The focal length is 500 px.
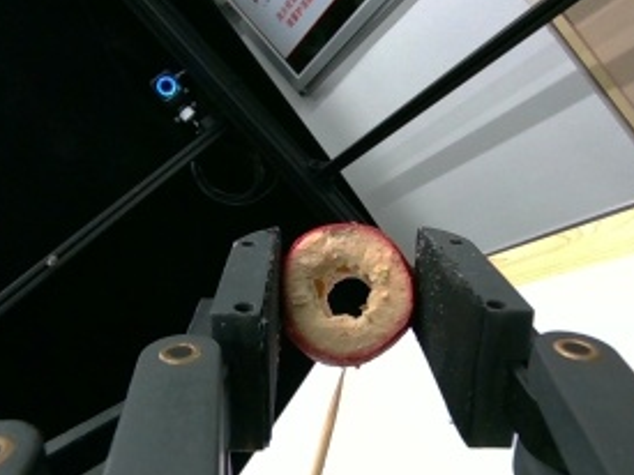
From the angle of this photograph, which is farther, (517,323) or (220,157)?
(220,157)

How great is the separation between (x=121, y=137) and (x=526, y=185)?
116.1cm

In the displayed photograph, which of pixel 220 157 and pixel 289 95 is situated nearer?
pixel 220 157

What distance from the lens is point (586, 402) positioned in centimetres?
5.7

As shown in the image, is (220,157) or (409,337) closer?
(409,337)

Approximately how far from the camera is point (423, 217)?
174.0 centimetres

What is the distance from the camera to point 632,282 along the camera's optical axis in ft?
1.111

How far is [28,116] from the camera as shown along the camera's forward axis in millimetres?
1197

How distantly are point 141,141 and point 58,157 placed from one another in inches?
8.66

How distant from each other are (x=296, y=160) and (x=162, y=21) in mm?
517

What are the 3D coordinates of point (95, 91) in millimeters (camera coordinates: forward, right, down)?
(1312, -586, -388)

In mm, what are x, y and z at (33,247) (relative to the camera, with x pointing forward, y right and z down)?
(1130, -649, 24)

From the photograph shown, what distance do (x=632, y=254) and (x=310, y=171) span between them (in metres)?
1.154

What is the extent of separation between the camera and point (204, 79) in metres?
1.386

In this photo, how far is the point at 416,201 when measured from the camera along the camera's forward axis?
1722 mm

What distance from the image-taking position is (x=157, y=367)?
0.063m

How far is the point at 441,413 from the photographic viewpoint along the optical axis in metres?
0.374

